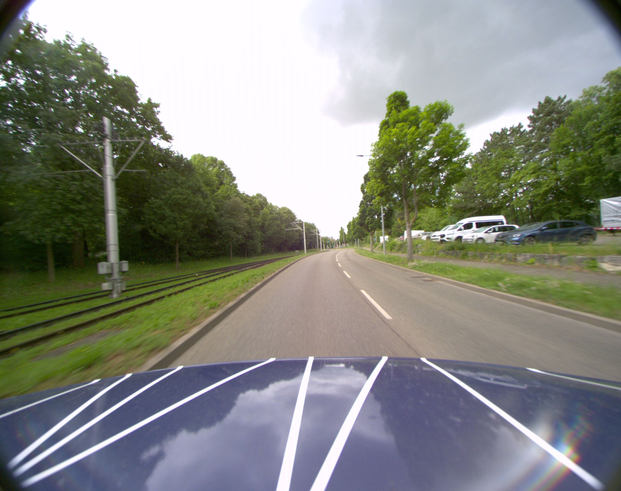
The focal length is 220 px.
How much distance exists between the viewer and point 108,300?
31.4 ft

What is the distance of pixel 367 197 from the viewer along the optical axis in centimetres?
2730

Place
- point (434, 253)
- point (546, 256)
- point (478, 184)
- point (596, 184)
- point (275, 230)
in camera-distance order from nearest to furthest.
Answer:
point (546, 256), point (434, 253), point (596, 184), point (478, 184), point (275, 230)

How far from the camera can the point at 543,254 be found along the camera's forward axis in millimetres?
9512

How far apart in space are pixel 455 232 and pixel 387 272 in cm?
992

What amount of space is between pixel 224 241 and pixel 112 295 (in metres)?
27.1

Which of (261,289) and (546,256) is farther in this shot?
(546,256)

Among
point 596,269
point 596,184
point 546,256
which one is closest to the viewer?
point 596,269

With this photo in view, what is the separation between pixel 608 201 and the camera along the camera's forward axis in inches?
674

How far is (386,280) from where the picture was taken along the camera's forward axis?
1027 centimetres

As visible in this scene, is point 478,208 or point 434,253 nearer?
point 434,253

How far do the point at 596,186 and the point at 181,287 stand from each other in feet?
119

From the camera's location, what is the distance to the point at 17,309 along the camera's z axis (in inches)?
359

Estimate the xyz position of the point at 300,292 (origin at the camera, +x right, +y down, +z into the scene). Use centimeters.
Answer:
(-41, 163, 800)

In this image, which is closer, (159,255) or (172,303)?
(172,303)

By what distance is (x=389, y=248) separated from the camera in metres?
32.8

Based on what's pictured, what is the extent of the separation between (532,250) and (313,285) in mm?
10287

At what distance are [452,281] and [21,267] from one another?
27077mm

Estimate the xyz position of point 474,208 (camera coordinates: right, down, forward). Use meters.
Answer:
(28.27, -6.84, 37.85)

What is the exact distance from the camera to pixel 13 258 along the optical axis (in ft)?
50.3

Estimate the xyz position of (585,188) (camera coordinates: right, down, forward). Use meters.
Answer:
(26.92, -5.80, 21.41)

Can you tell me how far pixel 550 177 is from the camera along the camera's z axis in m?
23.0

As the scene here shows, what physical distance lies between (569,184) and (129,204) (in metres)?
47.1
